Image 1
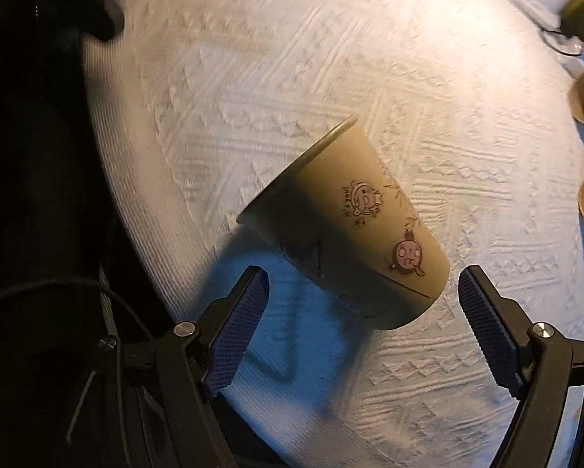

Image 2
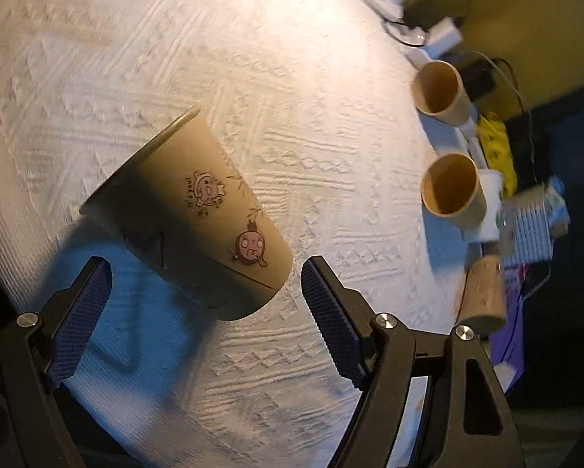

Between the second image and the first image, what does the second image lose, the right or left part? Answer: Left
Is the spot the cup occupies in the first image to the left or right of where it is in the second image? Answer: Right
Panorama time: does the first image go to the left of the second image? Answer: Yes
